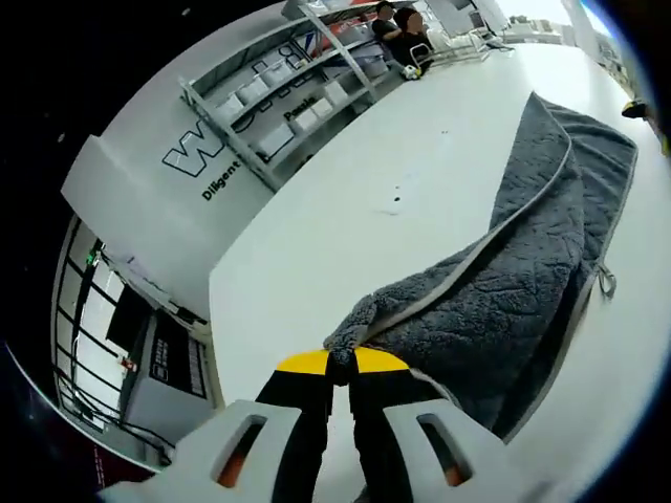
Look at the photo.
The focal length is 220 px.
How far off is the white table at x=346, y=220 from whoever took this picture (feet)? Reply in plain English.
Looks like 1.4 feet.
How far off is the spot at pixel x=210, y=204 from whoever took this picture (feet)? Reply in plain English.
Looks like 6.8 feet.
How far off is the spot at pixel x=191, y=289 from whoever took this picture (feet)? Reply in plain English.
Looks like 6.9 feet.
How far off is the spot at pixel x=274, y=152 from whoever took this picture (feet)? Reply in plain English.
Looks like 6.6 feet.
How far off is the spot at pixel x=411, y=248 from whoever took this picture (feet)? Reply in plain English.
Looks like 0.9 feet.
